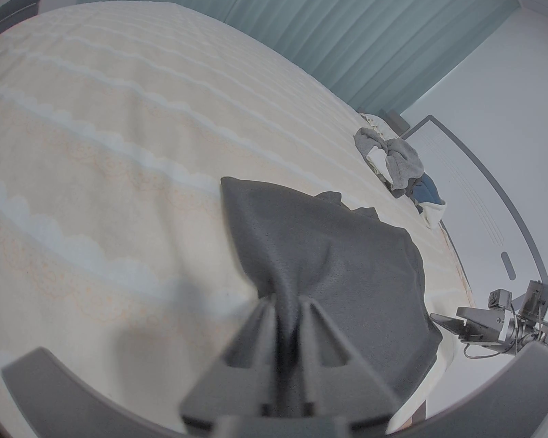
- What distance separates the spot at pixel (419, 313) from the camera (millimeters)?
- Approx. 176 mm.
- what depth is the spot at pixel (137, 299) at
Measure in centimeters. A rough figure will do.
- Approx. 7 cm.
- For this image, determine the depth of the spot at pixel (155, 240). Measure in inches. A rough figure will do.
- Approx. 4 in.
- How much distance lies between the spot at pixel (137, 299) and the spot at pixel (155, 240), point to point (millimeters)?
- Approx. 33 mm.
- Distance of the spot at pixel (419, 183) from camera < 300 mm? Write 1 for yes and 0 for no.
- 0
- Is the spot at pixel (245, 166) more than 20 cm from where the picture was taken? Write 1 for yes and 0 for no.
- 0
